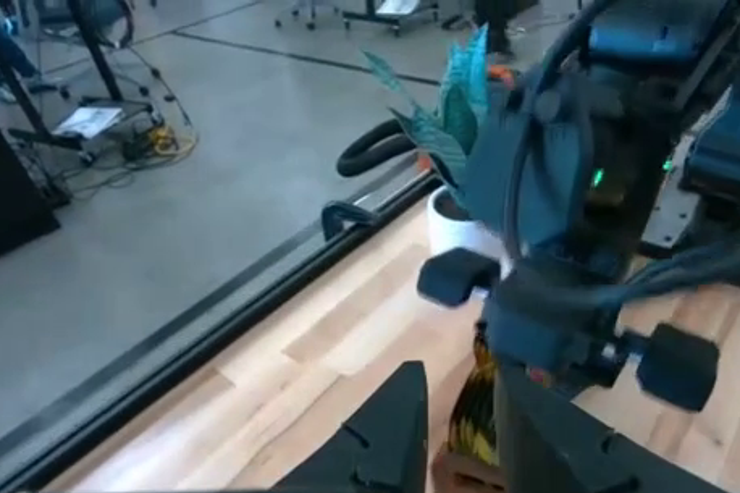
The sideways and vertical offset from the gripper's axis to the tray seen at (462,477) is 2.1 centimeters to the right and 19.8 centimeters down.
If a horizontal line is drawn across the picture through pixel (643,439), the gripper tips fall above it.
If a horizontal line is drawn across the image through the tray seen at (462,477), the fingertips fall above it.
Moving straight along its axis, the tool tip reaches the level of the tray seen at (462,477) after 21.5 centimeters.
